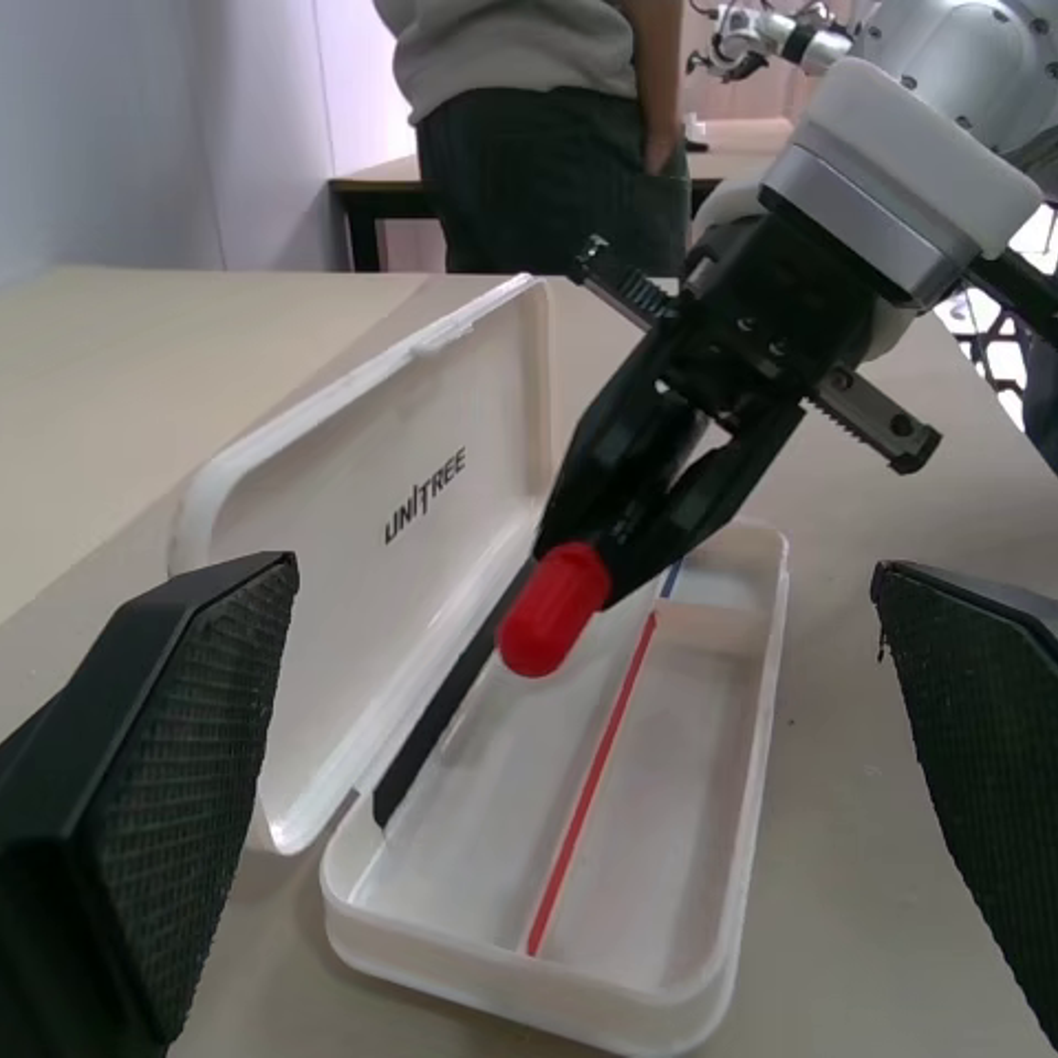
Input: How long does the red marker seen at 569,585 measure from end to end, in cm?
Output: 3.6
